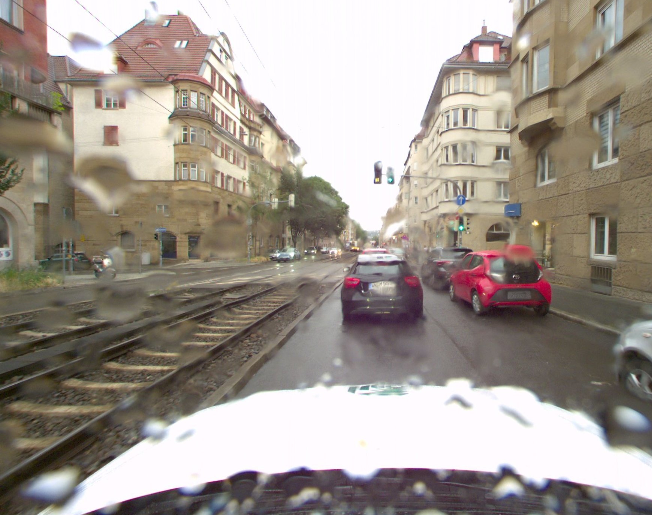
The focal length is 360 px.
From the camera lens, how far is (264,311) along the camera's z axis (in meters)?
9.89

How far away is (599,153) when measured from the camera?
10.3 metres

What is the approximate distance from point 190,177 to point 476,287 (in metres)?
32.1

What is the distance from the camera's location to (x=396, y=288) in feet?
23.9

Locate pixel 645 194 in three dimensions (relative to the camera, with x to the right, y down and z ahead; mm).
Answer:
(7937, -1547, 8034)

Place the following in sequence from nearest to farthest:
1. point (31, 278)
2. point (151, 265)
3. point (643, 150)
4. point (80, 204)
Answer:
point (643, 150)
point (31, 278)
point (151, 265)
point (80, 204)

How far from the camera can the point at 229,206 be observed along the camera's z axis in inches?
1677

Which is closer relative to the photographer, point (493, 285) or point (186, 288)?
point (493, 285)

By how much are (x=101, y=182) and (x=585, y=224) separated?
38.7 m

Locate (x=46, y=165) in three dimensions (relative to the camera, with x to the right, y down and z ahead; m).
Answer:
(-25.75, -8.57, 37.50)

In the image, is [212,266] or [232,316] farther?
[212,266]

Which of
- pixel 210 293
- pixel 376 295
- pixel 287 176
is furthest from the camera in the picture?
pixel 287 176

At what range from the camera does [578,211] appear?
1106 centimetres

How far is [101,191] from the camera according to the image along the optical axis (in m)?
36.2

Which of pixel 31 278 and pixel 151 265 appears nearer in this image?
pixel 31 278

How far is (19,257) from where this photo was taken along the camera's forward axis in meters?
18.6

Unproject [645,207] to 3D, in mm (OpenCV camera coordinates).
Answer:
(7959, -1227, 8068)

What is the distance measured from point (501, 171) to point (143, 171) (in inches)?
1287

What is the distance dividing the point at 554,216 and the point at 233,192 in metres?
36.3

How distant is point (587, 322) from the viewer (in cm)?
641

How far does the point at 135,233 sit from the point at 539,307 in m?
36.0

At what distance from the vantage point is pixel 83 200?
3651 cm

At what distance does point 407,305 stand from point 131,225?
34767mm
